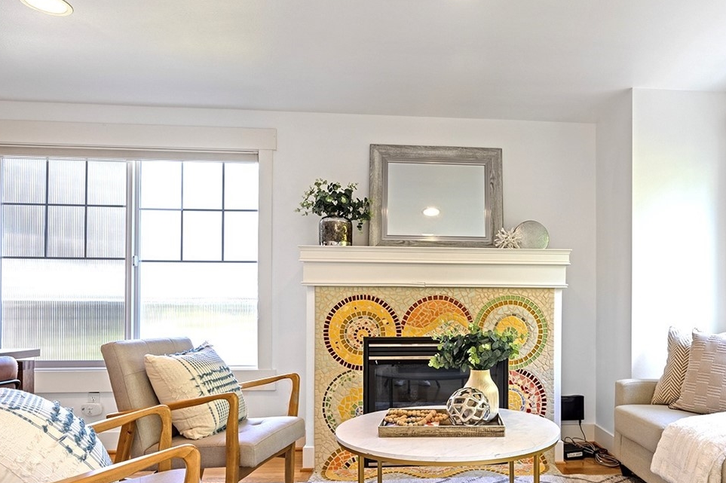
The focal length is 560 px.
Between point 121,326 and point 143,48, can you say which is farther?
point 121,326

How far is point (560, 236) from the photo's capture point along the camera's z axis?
406 centimetres

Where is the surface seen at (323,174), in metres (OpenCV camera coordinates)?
(-0.25, -0.46, 4.20)

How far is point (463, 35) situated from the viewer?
2.90 metres

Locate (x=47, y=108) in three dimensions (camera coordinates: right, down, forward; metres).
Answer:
(-2.09, -0.87, 4.30)

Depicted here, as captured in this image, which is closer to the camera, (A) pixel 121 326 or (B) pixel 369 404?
(B) pixel 369 404

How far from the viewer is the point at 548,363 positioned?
3542 millimetres

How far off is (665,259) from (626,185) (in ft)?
1.78

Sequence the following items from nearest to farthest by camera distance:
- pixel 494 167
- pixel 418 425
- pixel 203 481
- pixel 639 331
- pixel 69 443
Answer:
1. pixel 69 443
2. pixel 418 425
3. pixel 203 481
4. pixel 639 331
5. pixel 494 167

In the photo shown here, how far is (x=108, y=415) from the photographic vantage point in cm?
428

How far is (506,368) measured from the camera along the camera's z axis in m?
3.52

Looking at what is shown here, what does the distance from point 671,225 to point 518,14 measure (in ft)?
5.52

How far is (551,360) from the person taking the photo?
354cm

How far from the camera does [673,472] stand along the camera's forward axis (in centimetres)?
213

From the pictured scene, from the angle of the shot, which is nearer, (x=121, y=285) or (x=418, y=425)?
(x=418, y=425)

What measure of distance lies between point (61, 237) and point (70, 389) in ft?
3.50

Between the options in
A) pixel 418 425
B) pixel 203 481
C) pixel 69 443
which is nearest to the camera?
pixel 69 443

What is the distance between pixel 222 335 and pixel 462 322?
176cm

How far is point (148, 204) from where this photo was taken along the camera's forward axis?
14.3 ft

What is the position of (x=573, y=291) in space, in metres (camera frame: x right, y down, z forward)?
(1.60, 0.38, 4.01)

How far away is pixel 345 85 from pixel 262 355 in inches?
75.8

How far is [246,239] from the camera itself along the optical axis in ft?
14.0

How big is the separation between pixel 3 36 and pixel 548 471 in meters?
3.75
